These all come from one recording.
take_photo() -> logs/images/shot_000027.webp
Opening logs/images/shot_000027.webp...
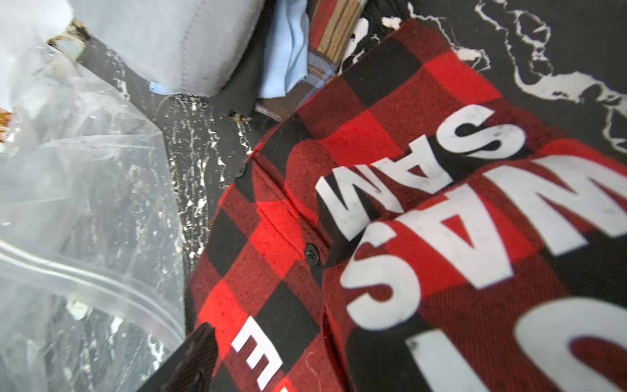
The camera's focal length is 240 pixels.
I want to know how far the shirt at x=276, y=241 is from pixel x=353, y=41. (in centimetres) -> Roughly 16.0 centimeters
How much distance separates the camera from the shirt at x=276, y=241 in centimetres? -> Roughly 17.5 centimeters
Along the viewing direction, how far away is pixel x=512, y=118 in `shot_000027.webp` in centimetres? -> Roughly 13.7 centimeters
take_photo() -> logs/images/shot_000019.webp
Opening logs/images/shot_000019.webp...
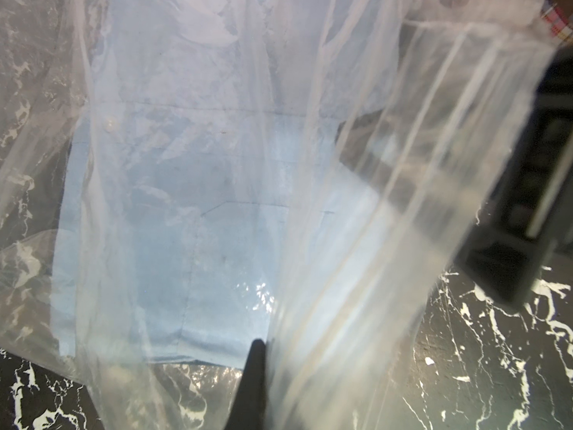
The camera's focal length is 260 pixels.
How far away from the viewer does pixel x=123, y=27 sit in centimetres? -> Roughly 21.1 centimeters
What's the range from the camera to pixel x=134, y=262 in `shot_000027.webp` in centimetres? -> Roughly 28.6 centimeters
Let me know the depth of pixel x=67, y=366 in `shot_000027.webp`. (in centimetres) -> Roughly 33.3 centimeters
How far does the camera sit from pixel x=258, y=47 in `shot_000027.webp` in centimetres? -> Roughly 16.4 centimeters
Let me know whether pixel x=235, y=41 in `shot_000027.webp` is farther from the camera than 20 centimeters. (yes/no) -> No
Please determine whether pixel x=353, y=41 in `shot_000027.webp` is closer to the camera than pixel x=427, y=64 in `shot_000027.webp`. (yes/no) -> No
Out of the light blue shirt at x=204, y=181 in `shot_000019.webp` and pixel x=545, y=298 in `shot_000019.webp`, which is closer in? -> The light blue shirt at x=204, y=181 in `shot_000019.webp`
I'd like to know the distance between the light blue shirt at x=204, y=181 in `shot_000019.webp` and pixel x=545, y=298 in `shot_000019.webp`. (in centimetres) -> Roughly 32.2 centimeters
